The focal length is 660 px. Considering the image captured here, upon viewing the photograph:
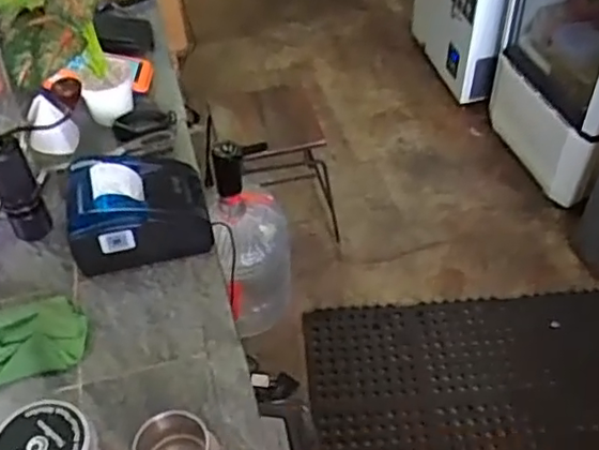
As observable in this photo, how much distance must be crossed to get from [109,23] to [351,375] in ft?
3.757

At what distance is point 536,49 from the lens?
2331 mm

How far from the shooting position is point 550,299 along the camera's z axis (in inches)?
80.56

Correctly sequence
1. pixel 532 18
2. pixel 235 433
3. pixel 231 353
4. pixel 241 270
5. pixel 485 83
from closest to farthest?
1. pixel 235 433
2. pixel 231 353
3. pixel 241 270
4. pixel 532 18
5. pixel 485 83

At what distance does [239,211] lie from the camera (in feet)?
5.552

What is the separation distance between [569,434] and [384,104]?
5.168ft

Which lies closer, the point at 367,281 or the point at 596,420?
the point at 596,420

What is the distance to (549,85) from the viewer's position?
7.763 ft

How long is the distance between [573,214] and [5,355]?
2058 mm

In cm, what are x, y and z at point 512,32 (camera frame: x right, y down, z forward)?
(81.0, -72.9, 253.6)

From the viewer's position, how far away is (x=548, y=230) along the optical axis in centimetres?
231.8

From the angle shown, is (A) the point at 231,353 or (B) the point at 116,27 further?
(B) the point at 116,27

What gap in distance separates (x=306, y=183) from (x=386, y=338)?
0.656m

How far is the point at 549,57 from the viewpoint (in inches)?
91.20

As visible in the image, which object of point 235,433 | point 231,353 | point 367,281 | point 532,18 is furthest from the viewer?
point 532,18

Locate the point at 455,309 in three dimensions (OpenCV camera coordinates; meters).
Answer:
(0.480, 0.260, 2.041)

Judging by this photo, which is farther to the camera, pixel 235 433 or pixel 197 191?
pixel 197 191

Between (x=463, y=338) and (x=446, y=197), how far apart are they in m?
0.606

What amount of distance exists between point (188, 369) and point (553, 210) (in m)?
1.867

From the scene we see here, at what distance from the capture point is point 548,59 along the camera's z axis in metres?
2.319

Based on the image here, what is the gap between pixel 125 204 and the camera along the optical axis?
81.3cm

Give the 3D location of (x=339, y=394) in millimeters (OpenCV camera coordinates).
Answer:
(111, 471, 1822)

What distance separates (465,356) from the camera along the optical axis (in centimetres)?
194.4
